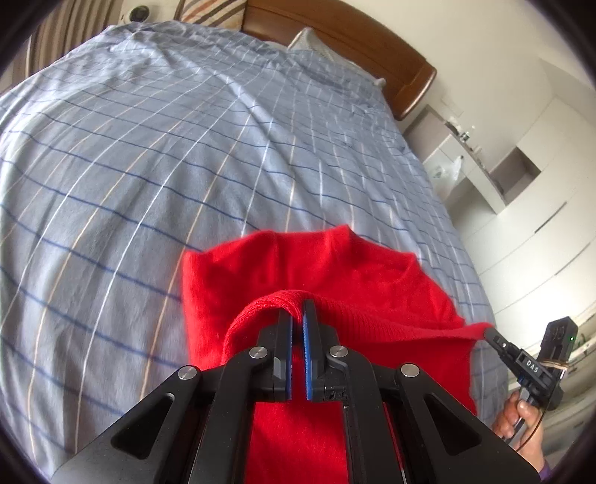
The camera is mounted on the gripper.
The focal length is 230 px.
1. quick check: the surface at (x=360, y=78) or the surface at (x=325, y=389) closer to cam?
surface at (x=325, y=389)
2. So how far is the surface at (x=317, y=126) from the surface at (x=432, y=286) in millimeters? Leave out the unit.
424
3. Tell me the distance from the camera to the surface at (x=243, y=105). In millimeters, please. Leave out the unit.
386
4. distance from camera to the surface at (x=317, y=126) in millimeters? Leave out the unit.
492
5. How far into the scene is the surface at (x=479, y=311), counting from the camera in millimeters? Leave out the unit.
367
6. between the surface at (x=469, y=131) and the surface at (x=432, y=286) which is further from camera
surface at (x=469, y=131)
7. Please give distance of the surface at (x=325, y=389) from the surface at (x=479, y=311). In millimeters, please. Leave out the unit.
510
